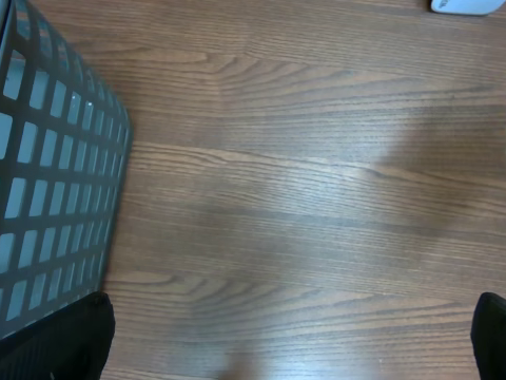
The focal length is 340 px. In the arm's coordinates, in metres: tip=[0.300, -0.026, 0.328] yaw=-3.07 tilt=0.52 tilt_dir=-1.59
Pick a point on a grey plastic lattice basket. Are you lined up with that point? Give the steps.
Grey plastic lattice basket: pixel (40, 132)
Going straight down, the gripper lands at: (271, 234)
Gap right in the picture ≈ -0.161 m
Gap up in the picture ≈ 0.080 m
Picture right, in the arm's axes = (cos(yaw), sin(yaw)) = (cos(-3.07), sin(-3.07)) = (-0.997, -0.072)
Picture up, in the arm's axes = (-sin(yaw), cos(yaw)) = (0.072, -0.997)
Move = gap right × picture right + gap up × picture up = -0.161 × (-0.997, -0.072) + 0.080 × (0.072, -0.997) = (0.166, -0.068) m
Goal = tip + move = (0.300, -0.026) + (0.166, -0.068) = (0.466, -0.094) m
Distance to move = √(0.166² + (-0.068)²) = 0.179 m
Lined up (within 0.02 m)? 0.179 ≥ 0.02, so no
